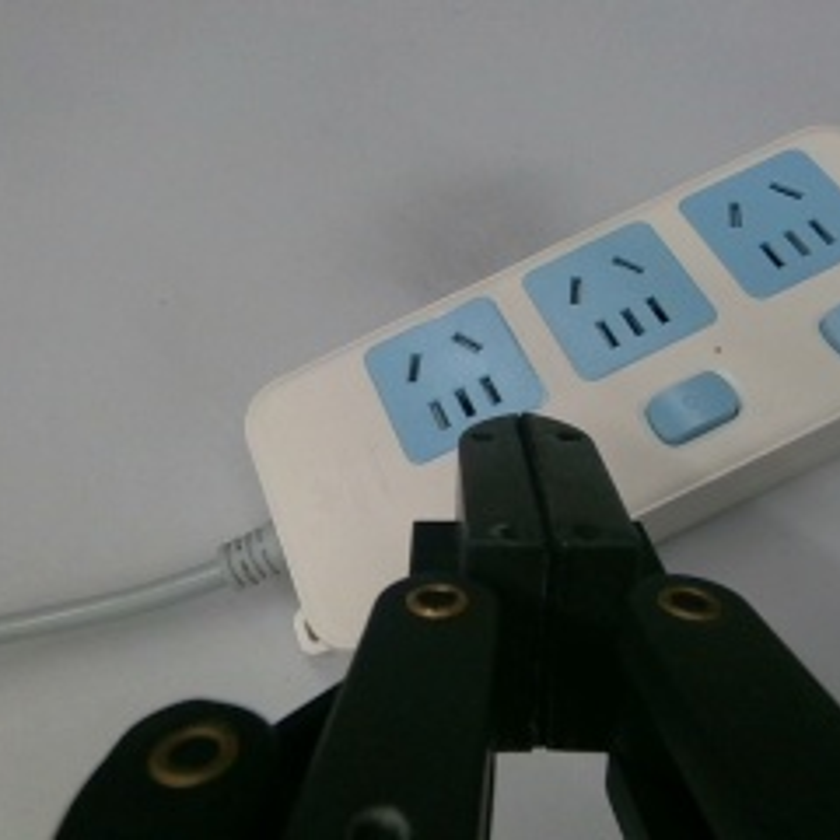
Is a leftward sweep from the image centre the one that risks meeting the blue button at [694, 407]?
[A] no [B] yes
Answer:
A
Moving the power strip away from the photo's centre by pulling: which side is the puller on, left or right?
[A] right [B] left
Answer:
A
With x growing to the right, is centre_x minus the power strip's x greater than zero?
[A] yes [B] no
Answer:
B
For a person standing where the camera is and facing the same way, which hand, left or right, is farther from the blue button at [694, 407]?
[A] right [B] left
Answer:
B
